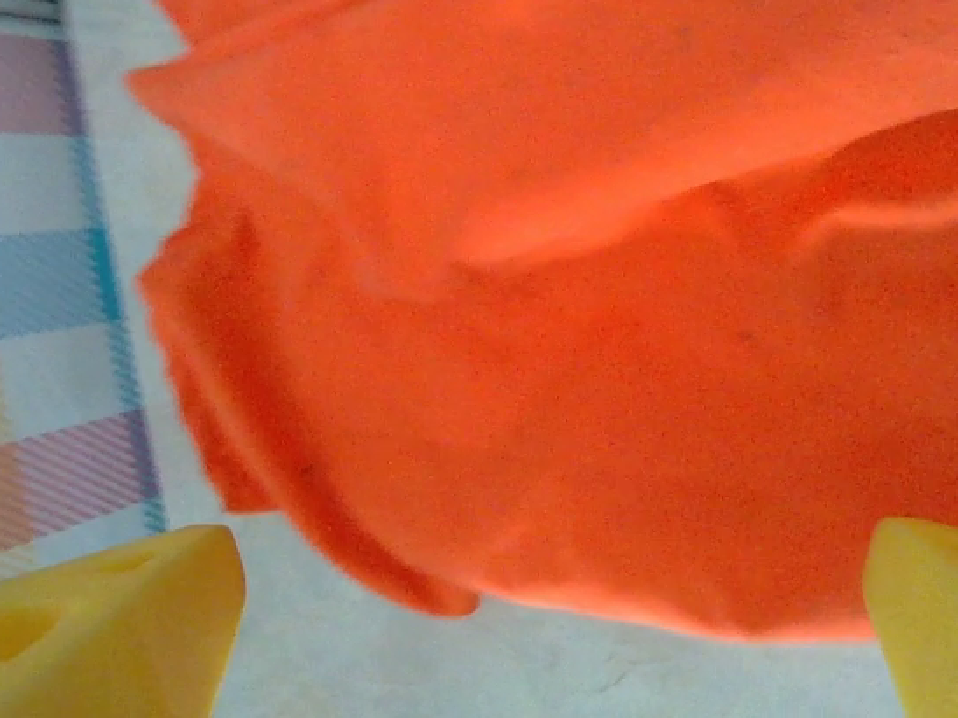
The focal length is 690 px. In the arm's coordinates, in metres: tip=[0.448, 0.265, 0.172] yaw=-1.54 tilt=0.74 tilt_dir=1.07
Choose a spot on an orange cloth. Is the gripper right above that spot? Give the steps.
Orange cloth: at (554, 293)
Going straight down, the gripper lands at: (831, 383)
Offset right in the image: about -0.101 m
Offset up in the image: about 0.019 m
Image right, in the arm's axes = (cos(yaw), sin(yaw)) = (cos(-1.54), sin(-1.54)) = (0.031, -1.000)
Image up, in the arm's axes = (-sin(yaw), cos(yaw)) = (1.000, 0.031)
Move = offset right * image right + offset up * image up = -0.101 * (0.031, -1.000) + 0.019 * (1.000, 0.031) = (0.016, 0.102) m
Target = tip + move = (0.448, 0.265) + (0.016, 0.102) = (0.464, 0.367) m
Distance to move = sqrt(0.016^2 + 0.102^2) = 0.103 m
Lined up (within 0.02 m)? 0.103 >= 0.02, so no
